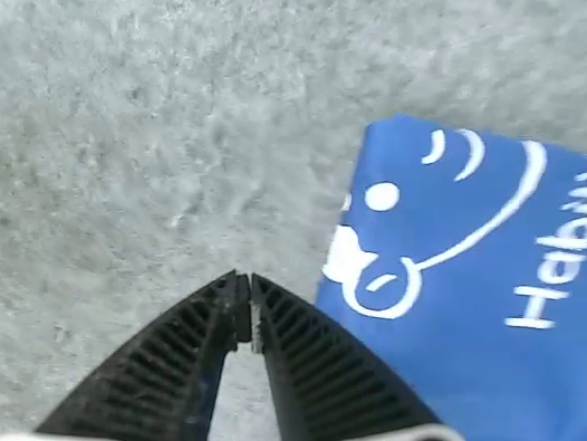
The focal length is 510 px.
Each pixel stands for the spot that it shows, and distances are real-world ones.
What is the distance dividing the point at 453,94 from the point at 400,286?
7.4cm

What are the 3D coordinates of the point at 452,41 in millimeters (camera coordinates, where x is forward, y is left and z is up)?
(185, -57, 64)

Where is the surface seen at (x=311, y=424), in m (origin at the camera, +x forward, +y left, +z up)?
(0.085, -0.003, -0.034)

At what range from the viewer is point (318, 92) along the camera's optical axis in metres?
0.187

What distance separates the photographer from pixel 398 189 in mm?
177

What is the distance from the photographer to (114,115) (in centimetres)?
18.5

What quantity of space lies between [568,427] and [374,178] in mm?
146

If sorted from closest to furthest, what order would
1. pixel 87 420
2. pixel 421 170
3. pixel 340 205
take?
pixel 87 420 < pixel 421 170 < pixel 340 205

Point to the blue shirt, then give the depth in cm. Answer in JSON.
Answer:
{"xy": [465, 337], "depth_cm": 20.3}

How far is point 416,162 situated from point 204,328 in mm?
99

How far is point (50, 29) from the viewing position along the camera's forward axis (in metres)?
0.174

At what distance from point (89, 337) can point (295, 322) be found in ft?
0.441

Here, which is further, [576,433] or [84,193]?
[576,433]

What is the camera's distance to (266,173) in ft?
0.643

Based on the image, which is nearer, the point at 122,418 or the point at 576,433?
the point at 122,418

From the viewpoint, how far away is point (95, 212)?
195 mm

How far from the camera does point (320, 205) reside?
0.202 meters

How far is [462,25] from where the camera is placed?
7.20 inches
